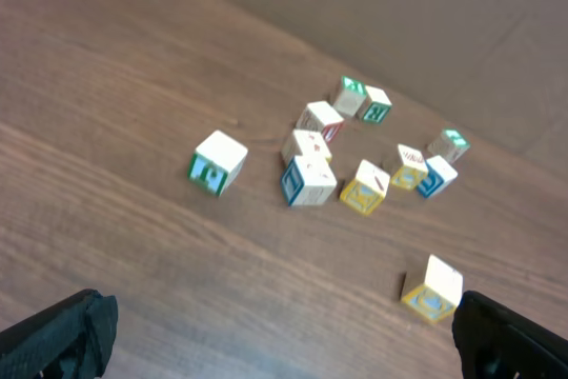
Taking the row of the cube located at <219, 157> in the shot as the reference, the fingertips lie below it.
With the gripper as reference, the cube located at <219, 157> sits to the left.
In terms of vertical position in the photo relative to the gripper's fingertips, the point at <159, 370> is further down.
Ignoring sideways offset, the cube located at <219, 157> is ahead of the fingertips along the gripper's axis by 6.2 inches.
